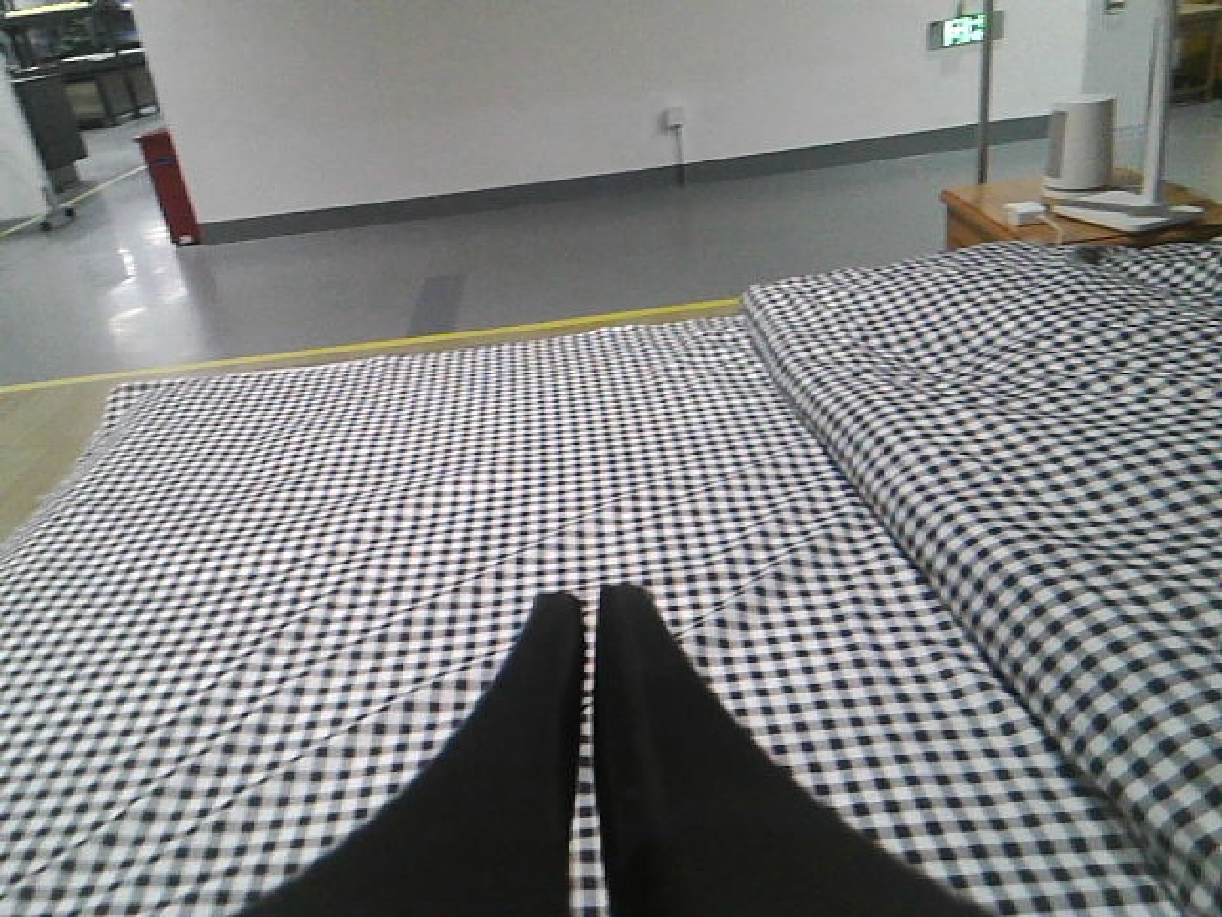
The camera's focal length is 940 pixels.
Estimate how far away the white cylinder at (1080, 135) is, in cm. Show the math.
True size: about 17.8 cm
Edges: (1078, 189), (1082, 95)
Apparent size = sqrt((1082 - 1078)^2 + (189 - 95)^2) = 94 px
Depth = focal length * true size / apparent size = 940 * 17.8 / 94 = 178.0 cm
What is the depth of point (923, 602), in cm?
82.9
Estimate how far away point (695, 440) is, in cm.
115.6
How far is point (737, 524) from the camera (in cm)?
97.9
